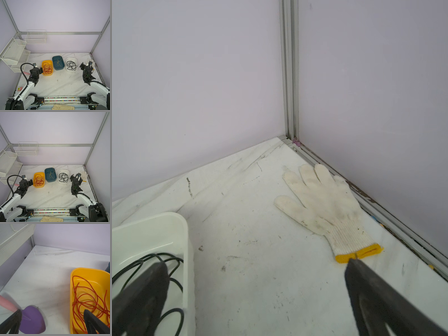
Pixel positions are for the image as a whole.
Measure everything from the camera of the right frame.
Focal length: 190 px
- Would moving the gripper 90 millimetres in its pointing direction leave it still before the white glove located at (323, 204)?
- Yep.
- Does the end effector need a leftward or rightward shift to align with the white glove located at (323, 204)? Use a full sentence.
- Horizontally, the white glove located at (323, 204) is offset from the gripper to the right.
